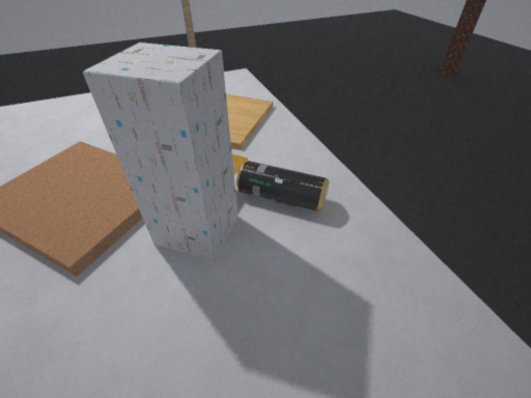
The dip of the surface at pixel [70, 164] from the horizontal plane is 0°.
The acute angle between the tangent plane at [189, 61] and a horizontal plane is 0°.
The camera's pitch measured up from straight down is 47°.
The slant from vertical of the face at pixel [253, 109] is 90°.
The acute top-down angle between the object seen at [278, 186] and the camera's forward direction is 69°.
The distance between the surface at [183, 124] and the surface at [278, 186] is 20 cm.
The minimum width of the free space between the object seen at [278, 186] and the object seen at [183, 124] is 3 cm.
